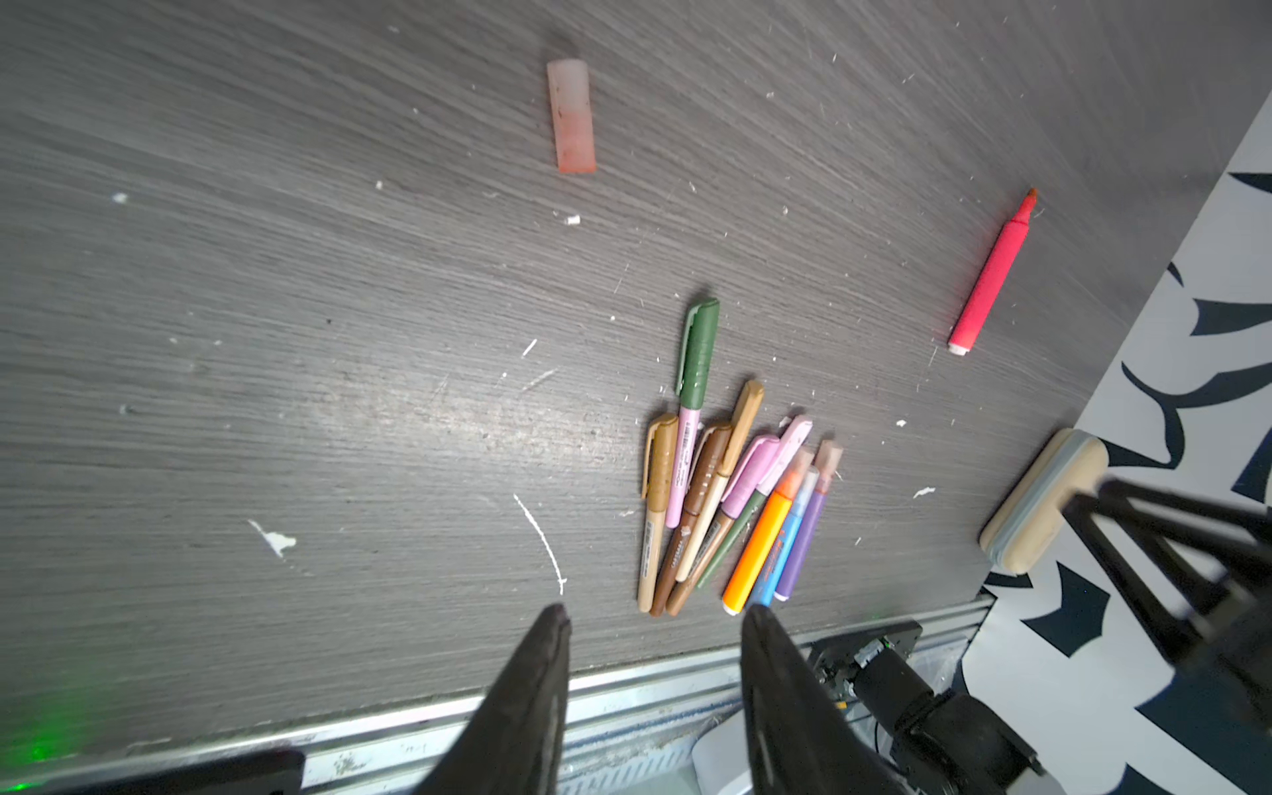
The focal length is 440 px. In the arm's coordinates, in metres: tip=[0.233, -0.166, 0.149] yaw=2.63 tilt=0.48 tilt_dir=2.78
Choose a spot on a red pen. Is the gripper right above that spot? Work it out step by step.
Red pen: at (1013, 233)
Going straight down, the gripper lands at: (509, 385)
Gap right in the image ≈ 0.376 m
Gap up in the image ≈ 0.047 m
Image right, in the arm's axes = (cos(yaw), sin(yaw)) = (cos(2.63), sin(2.63)) = (-0.872, 0.490)
Image up, in the arm's axes = (-sin(yaw), cos(yaw)) = (-0.490, -0.872)
Move = gap right × image right + gap up × image up = 0.376 × (-0.872, 0.490) + 0.047 × (-0.490, -0.872) = (-0.351, 0.143) m
New position = tip + move = (0.233, -0.166) + (-0.351, 0.143) = (-0.118, -0.023) m
Length of the move = √((-0.351)² + 0.143²) = 0.379 m
Lined up (within 0.02 m)? 0.379 ≥ 0.02, so no
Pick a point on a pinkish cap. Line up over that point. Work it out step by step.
Pinkish cap: at (762, 451)
Going straight down, the gripper lands at: (509, 385)
Gap right in the image ≈ 0.153 m
Gap up in the image ≈ -0.071 m
Image right, in the arm's axes = (cos(yaw), sin(yaw)) = (cos(2.63), sin(2.63)) = (-0.872, 0.490)
Image up, in the arm's axes = (-sin(yaw), cos(yaw)) = (-0.490, -0.872)
Move = gap right × image right + gap up × image up = 0.153 × (-0.872, 0.490) + (-0.071) × (-0.490, -0.872) = (-0.099, 0.137) m
New position = tip + move = (0.233, -0.166) + (-0.099, 0.137) = (0.134, -0.029) m
Length of the move = √((-0.099)² + 0.137²) = 0.169 m
Already lined up (within 0.02 m)? 0.169 ≥ 0.02, so no
